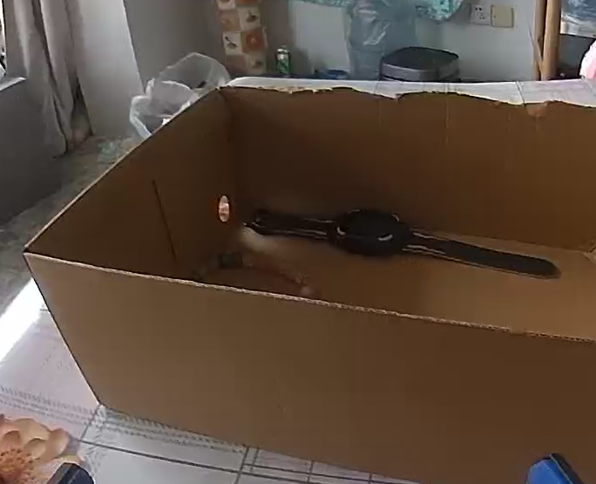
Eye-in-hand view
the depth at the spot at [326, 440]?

Looks like 23.1 centimeters.

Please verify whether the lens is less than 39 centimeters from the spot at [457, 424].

yep

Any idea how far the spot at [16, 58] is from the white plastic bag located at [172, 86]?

approx 59.4 centimeters

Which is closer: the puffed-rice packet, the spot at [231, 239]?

I'd need a view that shows the puffed-rice packet, and this one doesn't.

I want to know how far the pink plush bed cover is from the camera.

This image doesn't seem to have a pink plush bed cover in it.

